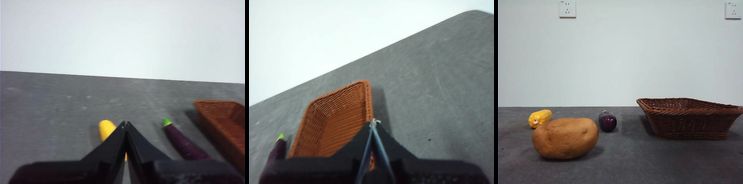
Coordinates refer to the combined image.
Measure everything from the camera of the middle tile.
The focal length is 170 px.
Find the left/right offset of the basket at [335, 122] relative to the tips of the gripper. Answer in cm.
It's 10.3 centimetres left.
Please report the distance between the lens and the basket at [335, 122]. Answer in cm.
That's 45.8 centimetres.
